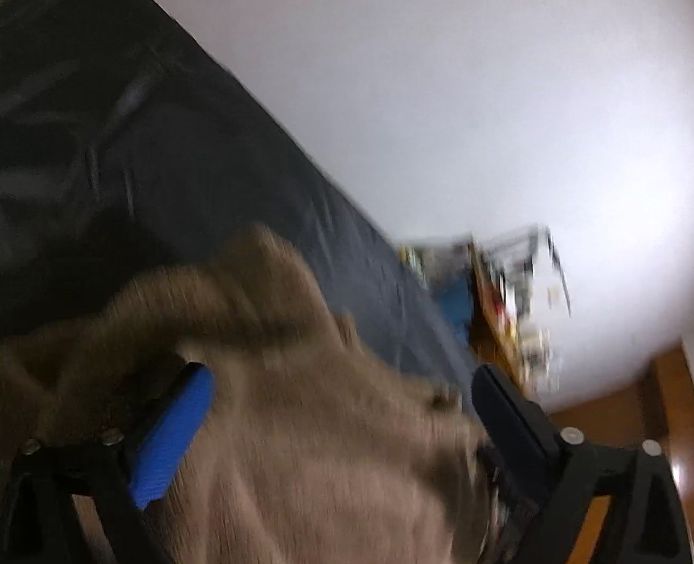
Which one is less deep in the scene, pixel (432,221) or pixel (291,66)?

pixel (291,66)

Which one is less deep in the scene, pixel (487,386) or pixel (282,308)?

pixel (487,386)

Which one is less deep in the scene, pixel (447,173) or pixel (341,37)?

pixel (341,37)

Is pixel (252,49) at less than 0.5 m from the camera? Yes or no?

no

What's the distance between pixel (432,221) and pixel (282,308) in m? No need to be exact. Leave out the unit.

1.62

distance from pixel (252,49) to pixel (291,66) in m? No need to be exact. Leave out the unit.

0.19

